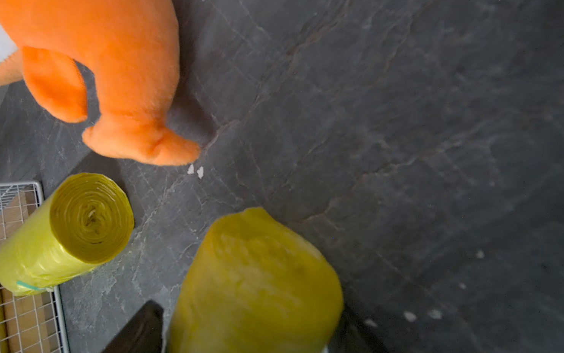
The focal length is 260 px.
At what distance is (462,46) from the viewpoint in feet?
0.270

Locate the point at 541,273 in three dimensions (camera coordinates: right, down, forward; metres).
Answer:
(0.068, 0.024, 0.079)

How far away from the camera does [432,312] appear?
0.297 feet

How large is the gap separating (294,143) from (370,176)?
0.104 ft

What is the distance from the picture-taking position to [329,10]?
98mm

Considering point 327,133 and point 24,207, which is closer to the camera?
point 327,133

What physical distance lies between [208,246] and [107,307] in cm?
16.6

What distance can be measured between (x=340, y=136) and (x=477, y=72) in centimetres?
4.1

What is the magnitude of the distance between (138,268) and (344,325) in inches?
5.57

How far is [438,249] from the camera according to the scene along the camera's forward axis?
8.9 cm

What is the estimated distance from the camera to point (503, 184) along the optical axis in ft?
0.265

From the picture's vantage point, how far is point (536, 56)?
7.6 centimetres

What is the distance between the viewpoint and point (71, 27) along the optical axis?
0.097 m

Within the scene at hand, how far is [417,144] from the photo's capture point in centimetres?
8.9

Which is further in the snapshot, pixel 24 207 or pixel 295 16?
pixel 24 207

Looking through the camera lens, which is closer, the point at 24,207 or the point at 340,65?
the point at 340,65

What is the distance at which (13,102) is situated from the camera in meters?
0.262

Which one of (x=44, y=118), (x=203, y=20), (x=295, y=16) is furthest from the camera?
(x=44, y=118)

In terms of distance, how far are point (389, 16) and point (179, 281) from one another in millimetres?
155

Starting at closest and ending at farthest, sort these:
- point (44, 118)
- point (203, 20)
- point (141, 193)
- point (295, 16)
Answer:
point (295, 16)
point (203, 20)
point (141, 193)
point (44, 118)

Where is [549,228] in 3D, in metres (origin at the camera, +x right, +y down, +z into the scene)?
(0.069, 0.013, 0.078)

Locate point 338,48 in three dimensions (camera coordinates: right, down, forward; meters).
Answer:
(0.020, -0.045, 0.097)

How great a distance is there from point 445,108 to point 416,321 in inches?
2.56
